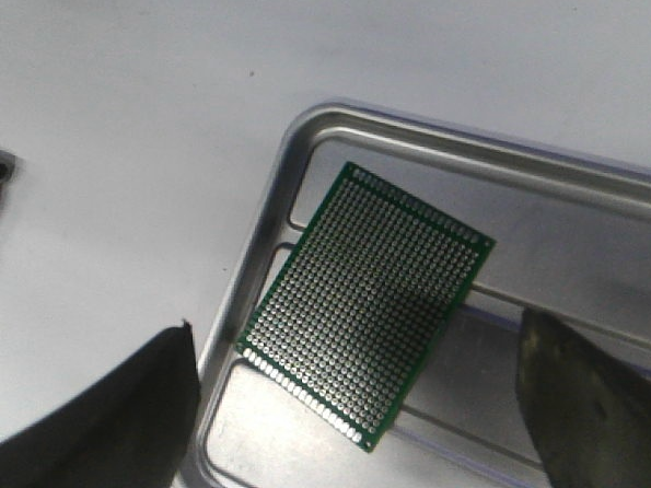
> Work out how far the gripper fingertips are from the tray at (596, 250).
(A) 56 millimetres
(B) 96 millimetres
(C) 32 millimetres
B
